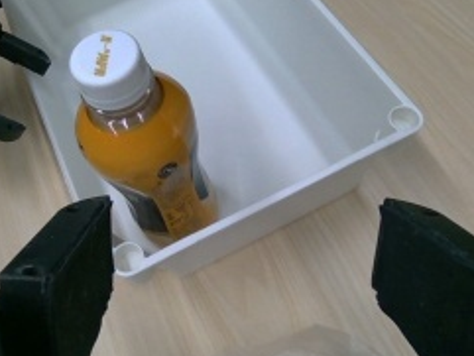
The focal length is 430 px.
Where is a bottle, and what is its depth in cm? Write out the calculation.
Position in the image: (134, 118)
Edge pixels: (84, 151), (194, 122)
Apparent span = √((194 - 84)² + (151 - 122)²) = 114 px
True span ≈ 5.3 cm
Depth = focal length × true span / apparent span = 430 × 5.3 / 114 = 20.0 cm
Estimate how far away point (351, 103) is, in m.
0.29
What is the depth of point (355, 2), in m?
0.39
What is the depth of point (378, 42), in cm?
36.6
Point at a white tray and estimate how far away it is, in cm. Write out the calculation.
Position in the image: (301, 109)
Edge pixels: (52, 138), (321, 4)
Apparent span = √((321 - 52)² + (138 - 4)²) = 301 px
True span ≈ 21.8 cm
Depth = focal length × true span / apparent span = 430 × 21.8 / 301 = 31.1 cm
